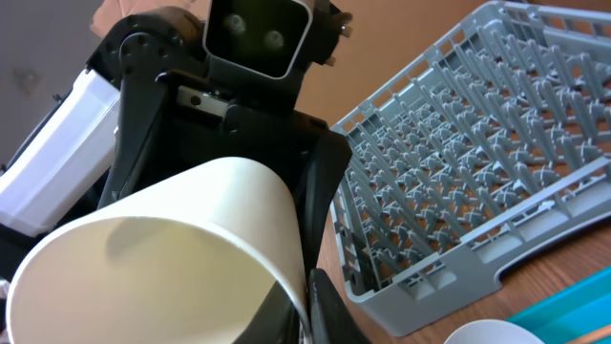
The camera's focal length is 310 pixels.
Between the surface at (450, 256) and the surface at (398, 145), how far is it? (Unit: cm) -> 34.5cm
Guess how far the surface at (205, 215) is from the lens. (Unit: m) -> 0.067m
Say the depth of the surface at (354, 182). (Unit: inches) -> 26.7in
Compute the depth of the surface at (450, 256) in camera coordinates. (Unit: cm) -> 35.9cm
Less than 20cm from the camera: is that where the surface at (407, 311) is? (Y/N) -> N
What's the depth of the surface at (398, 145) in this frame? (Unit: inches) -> 26.2in
